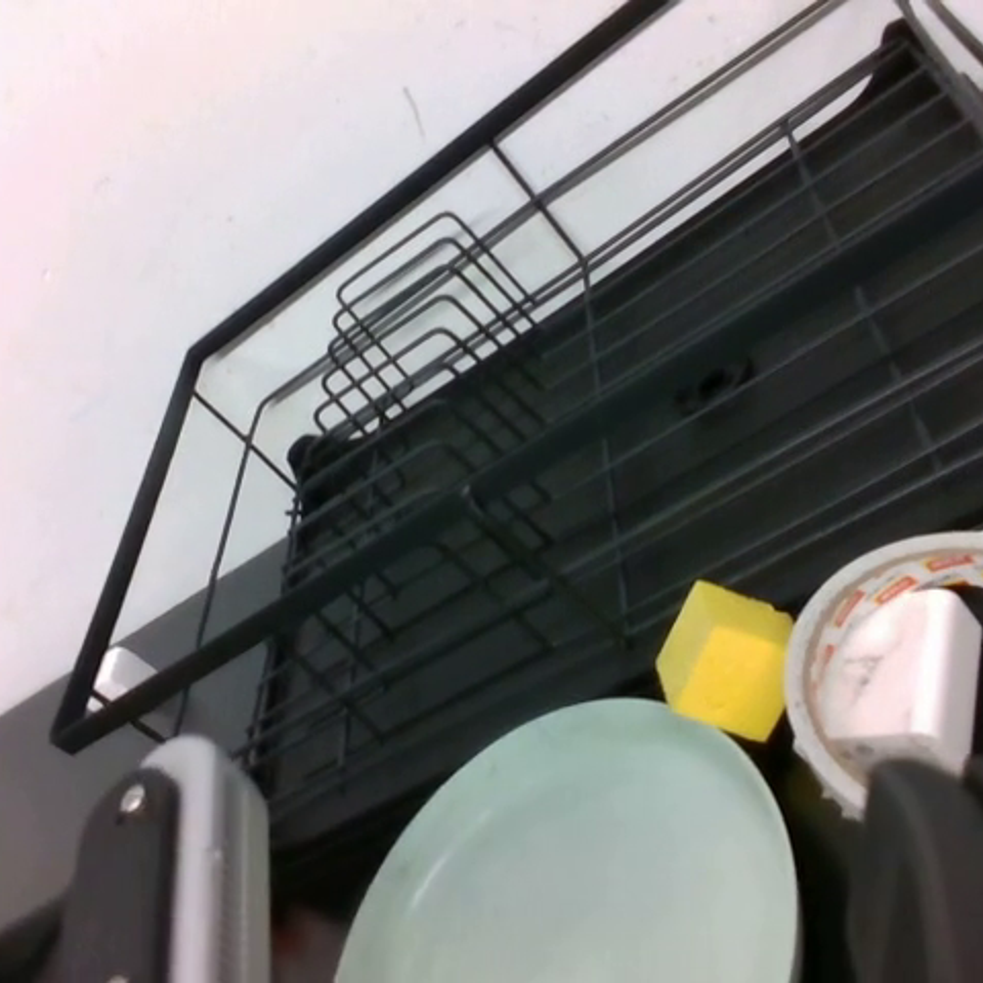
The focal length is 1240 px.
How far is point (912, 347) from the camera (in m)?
0.515
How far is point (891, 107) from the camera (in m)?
0.638
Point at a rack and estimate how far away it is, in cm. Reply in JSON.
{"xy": [814, 349], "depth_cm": 55.2}
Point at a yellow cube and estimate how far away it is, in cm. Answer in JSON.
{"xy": [721, 654], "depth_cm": 43.3}
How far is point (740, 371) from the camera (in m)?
0.576
